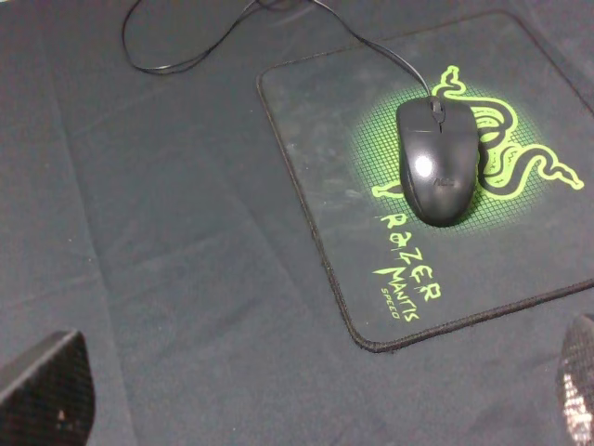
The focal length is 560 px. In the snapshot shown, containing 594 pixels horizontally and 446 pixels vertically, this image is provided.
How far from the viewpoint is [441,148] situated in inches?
15.62

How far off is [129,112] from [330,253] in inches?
8.63

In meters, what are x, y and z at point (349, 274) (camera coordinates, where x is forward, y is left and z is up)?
(0.388, -0.033, -0.034)

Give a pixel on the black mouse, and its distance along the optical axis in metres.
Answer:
(436, 161), 0.393 metres

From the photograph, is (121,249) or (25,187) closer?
(121,249)

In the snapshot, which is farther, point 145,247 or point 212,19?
point 212,19

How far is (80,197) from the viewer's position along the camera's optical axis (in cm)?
43.6

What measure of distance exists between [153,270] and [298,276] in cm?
10.3

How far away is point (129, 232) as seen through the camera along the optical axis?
417 millimetres

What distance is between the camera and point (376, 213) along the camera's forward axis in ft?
1.351

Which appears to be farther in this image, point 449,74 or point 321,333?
point 449,74

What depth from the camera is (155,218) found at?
16.62 inches

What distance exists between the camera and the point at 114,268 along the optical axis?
1.316 feet

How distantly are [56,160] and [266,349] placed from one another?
0.238 meters

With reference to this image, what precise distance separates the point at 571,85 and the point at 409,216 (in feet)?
0.623

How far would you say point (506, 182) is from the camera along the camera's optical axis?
42.0 centimetres

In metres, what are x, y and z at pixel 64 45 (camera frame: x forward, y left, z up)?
(0.530, 0.221, 0.167)

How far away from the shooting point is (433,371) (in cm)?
35.2
